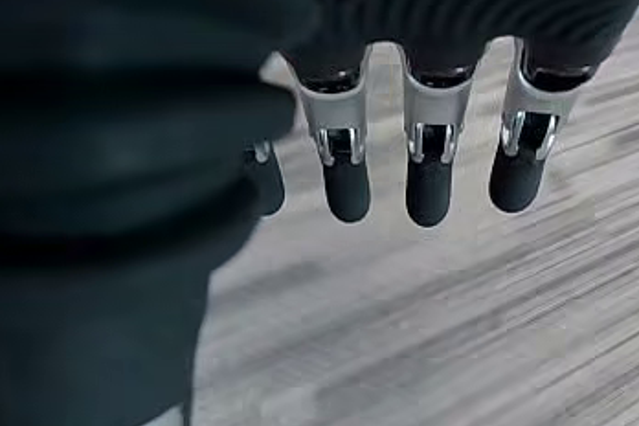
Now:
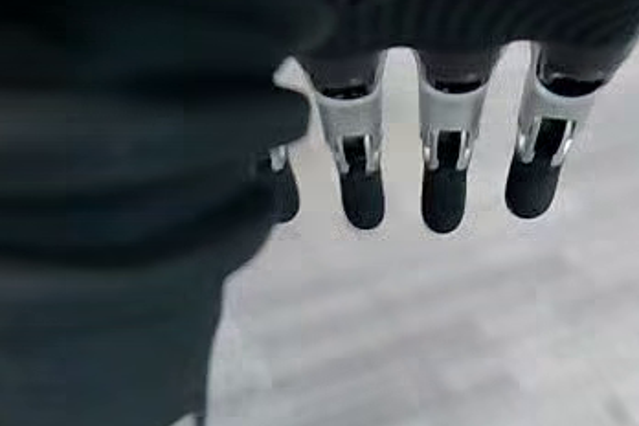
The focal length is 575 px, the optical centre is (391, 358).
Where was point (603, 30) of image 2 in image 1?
on the gripper
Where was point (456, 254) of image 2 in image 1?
out of view
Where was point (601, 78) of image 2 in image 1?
on the gripper
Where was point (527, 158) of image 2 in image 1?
on the gripper
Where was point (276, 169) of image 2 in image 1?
on the gripper
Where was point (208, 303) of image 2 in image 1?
on the gripper
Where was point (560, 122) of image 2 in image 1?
on the gripper
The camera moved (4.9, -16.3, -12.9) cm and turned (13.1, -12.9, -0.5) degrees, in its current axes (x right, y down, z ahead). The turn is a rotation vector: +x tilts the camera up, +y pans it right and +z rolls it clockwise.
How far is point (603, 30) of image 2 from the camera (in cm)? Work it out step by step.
Match in image 1: it moves with the camera, so can't triangulate
Depth by eye ≈ 8.3 cm
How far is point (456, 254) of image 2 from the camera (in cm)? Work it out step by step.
Match in image 1: out of view, so can't triangulate
Depth by eye ≈ 91.9 cm
